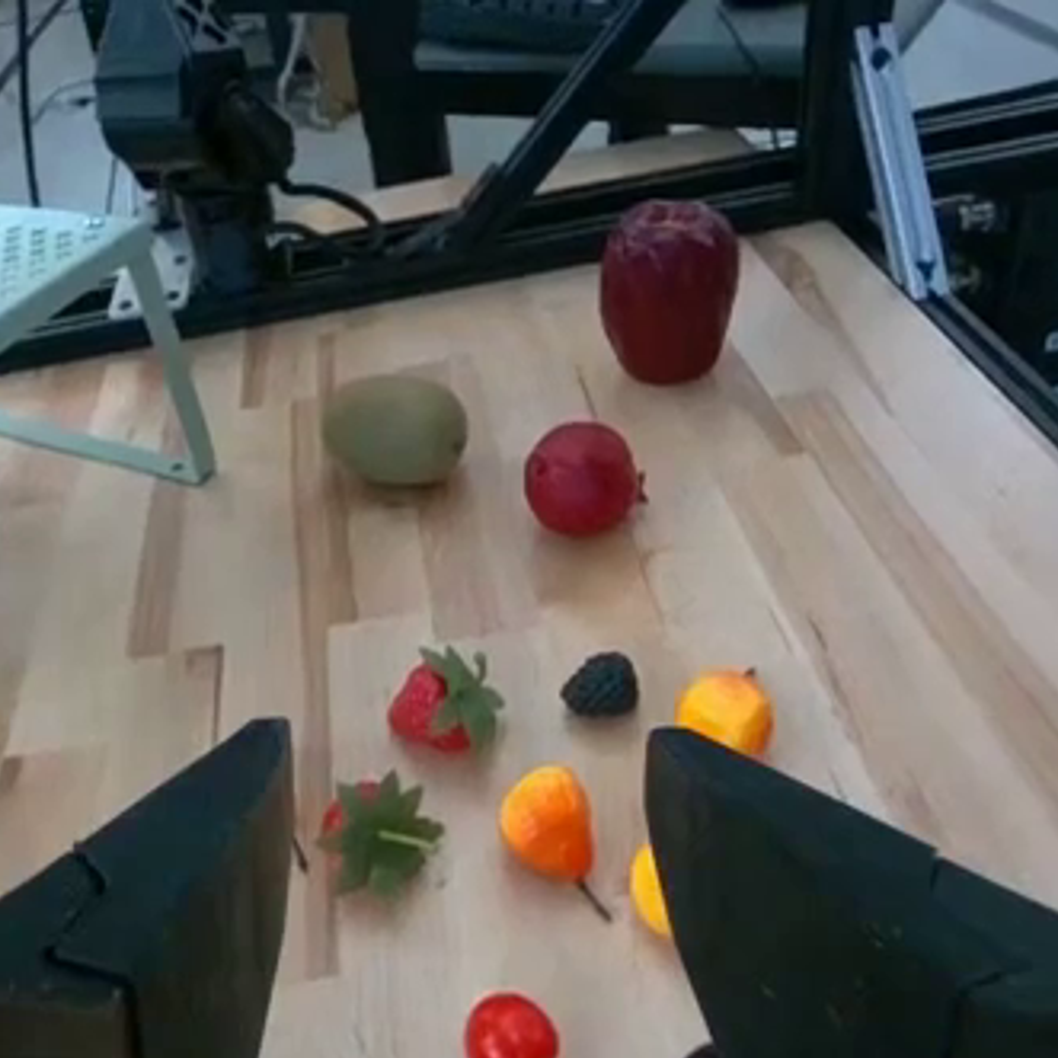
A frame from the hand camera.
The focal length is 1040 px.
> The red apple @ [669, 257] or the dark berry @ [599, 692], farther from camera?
That's the red apple.
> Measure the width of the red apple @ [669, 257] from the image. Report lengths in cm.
Around 6.1cm, I'd say.
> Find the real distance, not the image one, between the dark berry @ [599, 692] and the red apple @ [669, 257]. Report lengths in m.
Close to 0.228m.
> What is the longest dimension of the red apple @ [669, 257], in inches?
Around 3.4in long.
